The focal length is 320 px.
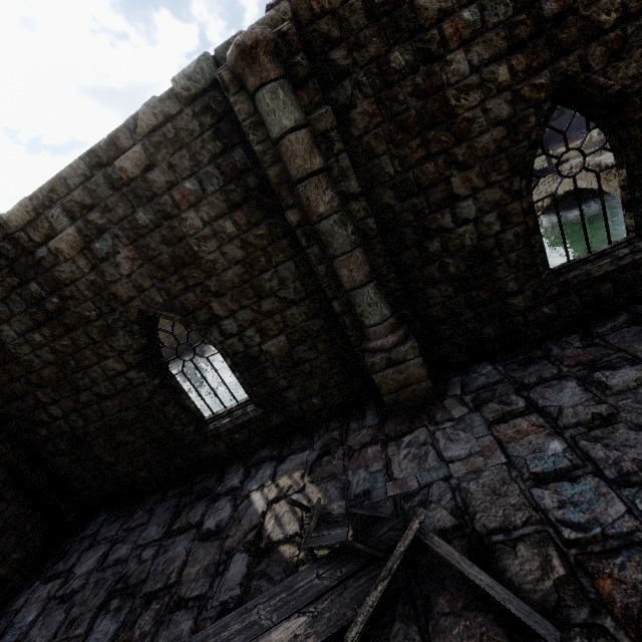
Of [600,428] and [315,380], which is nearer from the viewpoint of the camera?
[600,428]

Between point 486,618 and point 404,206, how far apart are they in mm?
5574

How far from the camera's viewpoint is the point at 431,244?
5879 millimetres

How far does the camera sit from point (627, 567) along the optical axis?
10.1ft

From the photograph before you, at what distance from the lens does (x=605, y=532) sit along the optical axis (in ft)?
11.0

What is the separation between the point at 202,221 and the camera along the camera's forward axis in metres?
5.88

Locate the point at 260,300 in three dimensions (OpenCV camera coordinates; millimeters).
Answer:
(-1213, -411, 6414)

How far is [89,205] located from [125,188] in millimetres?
780

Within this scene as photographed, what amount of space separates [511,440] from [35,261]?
29.6ft

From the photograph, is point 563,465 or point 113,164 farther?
point 113,164

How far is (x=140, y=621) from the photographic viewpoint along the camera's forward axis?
17.1 ft

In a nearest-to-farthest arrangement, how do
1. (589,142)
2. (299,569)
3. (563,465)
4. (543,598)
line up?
(543,598)
(563,465)
(299,569)
(589,142)

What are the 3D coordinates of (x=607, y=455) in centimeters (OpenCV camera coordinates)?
(356, 168, 399)

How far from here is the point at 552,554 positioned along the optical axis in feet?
11.2

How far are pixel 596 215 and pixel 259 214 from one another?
2737 centimetres

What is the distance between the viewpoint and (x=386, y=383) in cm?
611

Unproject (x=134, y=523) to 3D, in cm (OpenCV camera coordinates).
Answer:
(-437, 474, 753)

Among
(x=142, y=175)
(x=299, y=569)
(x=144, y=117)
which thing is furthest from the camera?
(x=142, y=175)

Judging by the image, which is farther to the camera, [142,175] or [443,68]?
[142,175]

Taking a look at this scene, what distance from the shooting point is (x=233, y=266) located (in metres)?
6.17

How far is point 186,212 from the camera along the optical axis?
19.1ft

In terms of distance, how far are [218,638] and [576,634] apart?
358 cm

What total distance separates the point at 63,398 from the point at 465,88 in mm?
10224
